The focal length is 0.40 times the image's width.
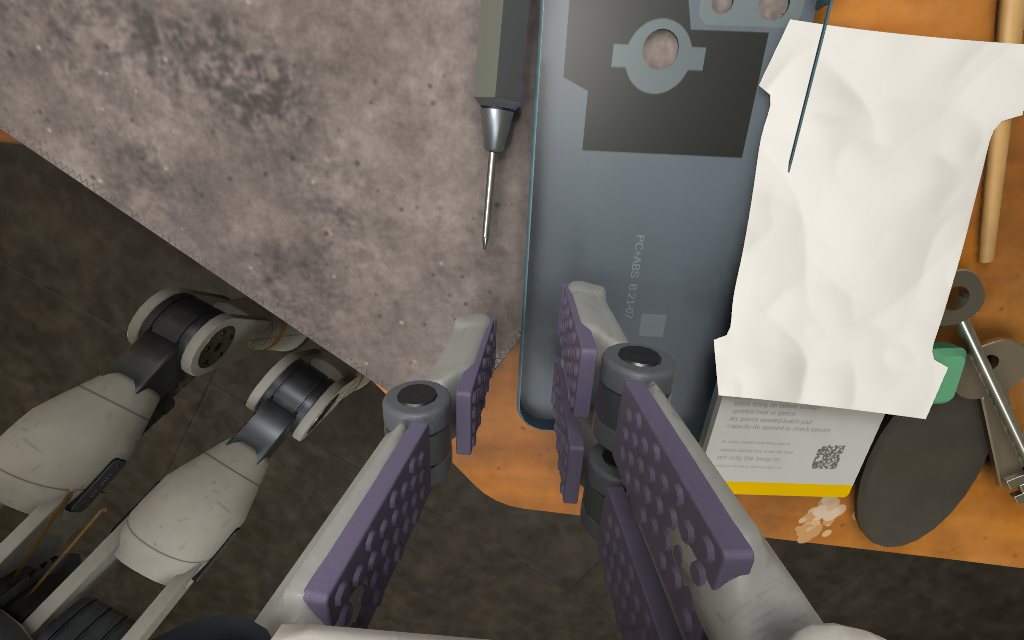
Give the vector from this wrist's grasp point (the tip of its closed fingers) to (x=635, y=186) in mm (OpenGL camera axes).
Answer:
(35, 57, -8)

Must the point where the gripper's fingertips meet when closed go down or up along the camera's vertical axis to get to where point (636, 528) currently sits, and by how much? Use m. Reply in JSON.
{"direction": "down", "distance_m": 0.025}

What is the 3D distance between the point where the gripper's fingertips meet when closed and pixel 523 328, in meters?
0.02

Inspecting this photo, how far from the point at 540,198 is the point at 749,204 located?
0.217 ft

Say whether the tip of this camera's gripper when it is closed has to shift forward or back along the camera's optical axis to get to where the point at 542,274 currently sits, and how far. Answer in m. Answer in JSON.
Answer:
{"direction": "forward", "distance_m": 0.020}

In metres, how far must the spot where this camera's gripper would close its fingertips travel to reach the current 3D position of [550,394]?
0.04

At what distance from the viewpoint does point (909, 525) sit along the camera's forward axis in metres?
0.17

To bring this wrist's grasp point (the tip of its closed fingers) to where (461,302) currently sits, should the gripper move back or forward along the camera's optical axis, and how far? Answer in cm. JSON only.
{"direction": "forward", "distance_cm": 2.6}

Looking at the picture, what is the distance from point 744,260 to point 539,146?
0.08 m

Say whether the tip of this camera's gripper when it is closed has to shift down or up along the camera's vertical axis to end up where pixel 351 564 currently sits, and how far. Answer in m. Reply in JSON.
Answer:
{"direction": "down", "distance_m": 0.019}

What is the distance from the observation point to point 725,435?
153 mm

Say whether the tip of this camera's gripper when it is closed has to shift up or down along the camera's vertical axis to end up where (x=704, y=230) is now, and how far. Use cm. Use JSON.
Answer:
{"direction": "up", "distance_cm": 4.3}

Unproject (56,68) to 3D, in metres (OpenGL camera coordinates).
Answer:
(-0.147, 0.081, -0.140)

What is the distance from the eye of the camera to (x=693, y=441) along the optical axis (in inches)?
2.58

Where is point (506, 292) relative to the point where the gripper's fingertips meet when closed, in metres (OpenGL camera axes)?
(-0.006, 0.024, -0.024)

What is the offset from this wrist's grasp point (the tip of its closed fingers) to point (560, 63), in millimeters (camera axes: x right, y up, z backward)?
(10, 89, 2)

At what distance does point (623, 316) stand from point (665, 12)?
90 millimetres

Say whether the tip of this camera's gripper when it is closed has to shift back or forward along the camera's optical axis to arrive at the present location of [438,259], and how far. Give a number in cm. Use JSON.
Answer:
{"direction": "forward", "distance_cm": 2.2}

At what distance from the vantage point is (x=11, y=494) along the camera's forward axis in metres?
0.44

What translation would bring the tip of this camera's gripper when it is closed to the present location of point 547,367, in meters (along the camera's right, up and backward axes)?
(0.009, -0.003, -0.032)
